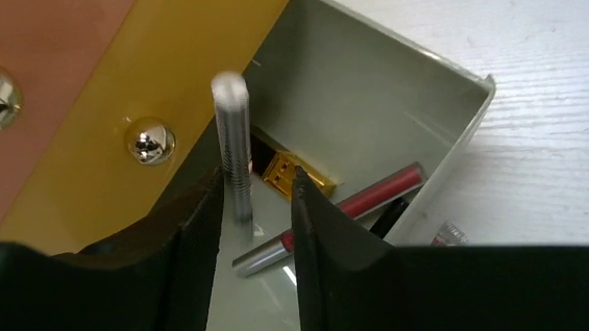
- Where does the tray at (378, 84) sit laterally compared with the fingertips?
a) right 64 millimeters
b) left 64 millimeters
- a
